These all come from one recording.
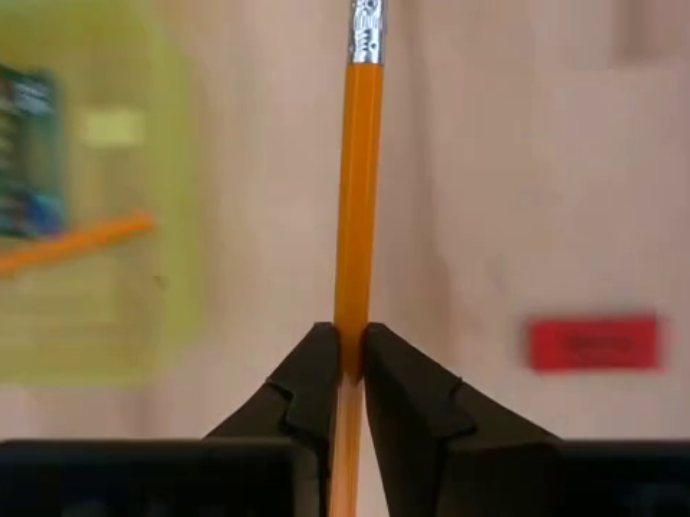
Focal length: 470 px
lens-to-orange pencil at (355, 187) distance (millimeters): 92
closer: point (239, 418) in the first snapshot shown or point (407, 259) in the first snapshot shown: point (239, 418) in the first snapshot shown
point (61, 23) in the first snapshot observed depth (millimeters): 182
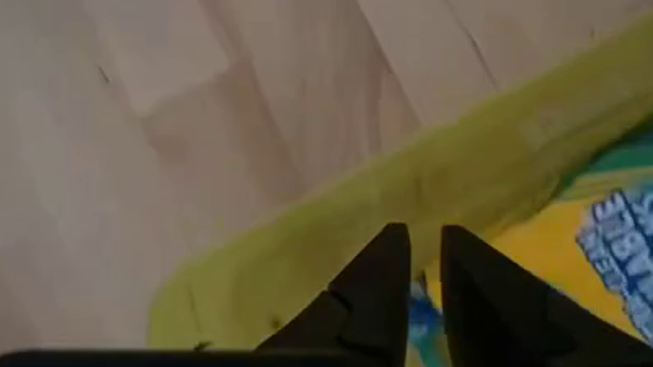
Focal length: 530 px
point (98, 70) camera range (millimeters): 201
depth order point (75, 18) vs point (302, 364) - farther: point (75, 18)
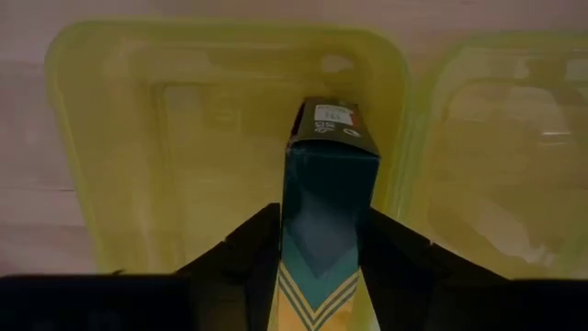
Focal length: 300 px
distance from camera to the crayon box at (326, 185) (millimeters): 83
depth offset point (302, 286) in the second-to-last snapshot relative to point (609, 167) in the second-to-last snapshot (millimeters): 33
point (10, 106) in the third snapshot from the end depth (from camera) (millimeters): 175
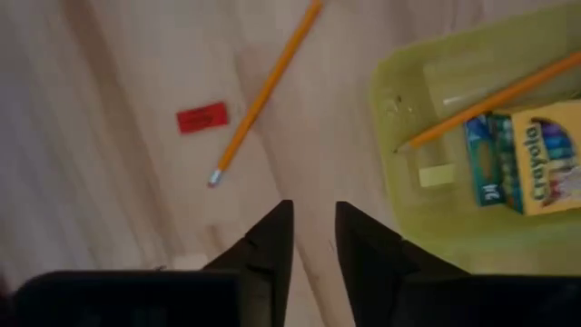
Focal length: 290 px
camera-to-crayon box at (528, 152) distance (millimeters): 189
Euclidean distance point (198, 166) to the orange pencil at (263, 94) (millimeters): 91
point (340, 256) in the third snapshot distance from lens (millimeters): 92
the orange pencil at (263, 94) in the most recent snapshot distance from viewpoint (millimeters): 245
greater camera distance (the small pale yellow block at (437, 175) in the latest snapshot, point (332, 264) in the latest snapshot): point (332, 264) in the latest snapshot
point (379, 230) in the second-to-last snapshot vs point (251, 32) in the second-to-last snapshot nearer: point (379, 230) in the second-to-last snapshot
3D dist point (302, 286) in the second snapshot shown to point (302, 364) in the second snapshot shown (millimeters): 156
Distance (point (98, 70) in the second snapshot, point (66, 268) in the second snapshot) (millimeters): 73
